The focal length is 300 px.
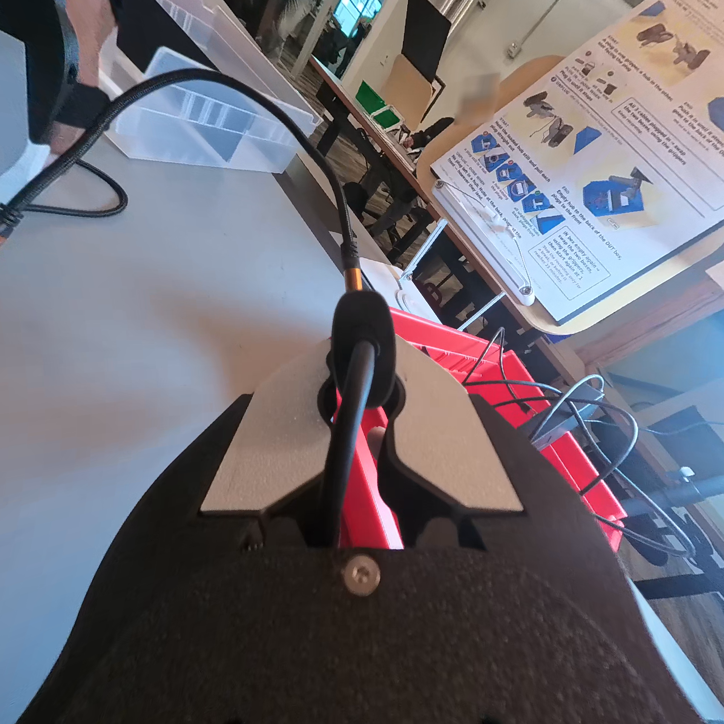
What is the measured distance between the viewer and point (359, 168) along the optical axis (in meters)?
4.186

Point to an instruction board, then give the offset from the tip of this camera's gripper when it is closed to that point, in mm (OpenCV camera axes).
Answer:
[587, 157], offset (284, -249, 237)

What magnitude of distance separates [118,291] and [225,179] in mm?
252

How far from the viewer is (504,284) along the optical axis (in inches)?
15.76

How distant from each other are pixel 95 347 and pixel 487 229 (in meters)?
0.434

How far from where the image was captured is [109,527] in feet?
0.462

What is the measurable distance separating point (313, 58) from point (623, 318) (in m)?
2.636

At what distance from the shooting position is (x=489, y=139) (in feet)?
1.373

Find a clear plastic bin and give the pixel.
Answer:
(211,129)

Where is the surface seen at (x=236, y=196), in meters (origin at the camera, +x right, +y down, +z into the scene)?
(-0.156, -0.206, 0.377)

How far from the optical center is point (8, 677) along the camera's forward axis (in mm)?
104

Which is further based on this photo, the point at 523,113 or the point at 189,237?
the point at 523,113

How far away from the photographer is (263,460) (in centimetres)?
7.4

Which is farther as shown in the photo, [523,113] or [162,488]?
[523,113]

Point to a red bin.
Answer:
(509, 372)

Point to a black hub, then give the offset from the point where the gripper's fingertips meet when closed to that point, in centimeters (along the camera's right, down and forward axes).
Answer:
[362,325], offset (0.1, -0.1, -6.5)

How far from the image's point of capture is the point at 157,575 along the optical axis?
53 mm

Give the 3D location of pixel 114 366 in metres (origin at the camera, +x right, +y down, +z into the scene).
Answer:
(-0.147, 0.003, 0.181)

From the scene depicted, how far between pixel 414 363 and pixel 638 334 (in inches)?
103.52

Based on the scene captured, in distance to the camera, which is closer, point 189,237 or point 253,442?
point 253,442

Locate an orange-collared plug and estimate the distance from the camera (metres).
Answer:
[352,276], 0.119 metres

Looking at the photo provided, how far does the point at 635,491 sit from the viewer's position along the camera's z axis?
34.2cm
